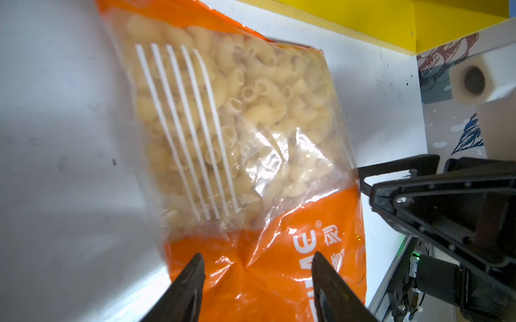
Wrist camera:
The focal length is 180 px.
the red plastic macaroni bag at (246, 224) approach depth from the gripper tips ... 24 mm
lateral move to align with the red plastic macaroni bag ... Left by 6 mm
